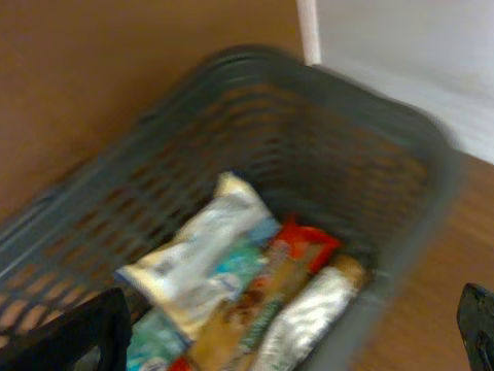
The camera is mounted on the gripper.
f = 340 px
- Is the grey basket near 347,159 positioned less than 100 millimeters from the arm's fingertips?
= Nope
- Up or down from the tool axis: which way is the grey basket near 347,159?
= Down
